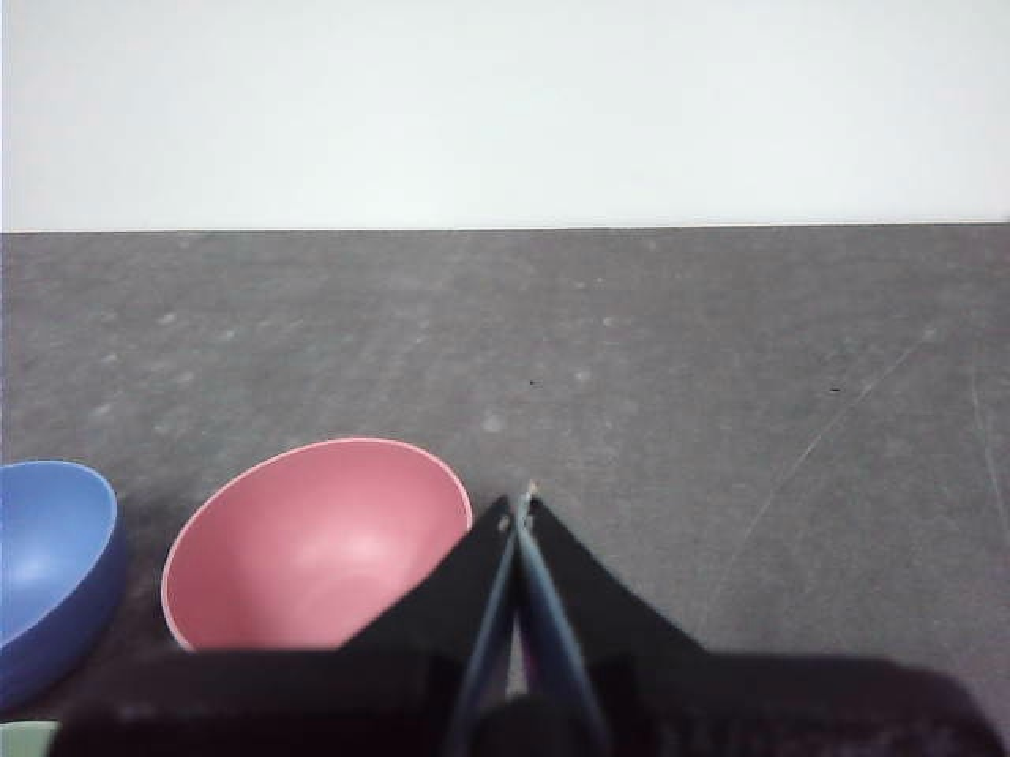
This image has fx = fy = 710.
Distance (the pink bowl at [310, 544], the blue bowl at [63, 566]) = 14.9 centimetres
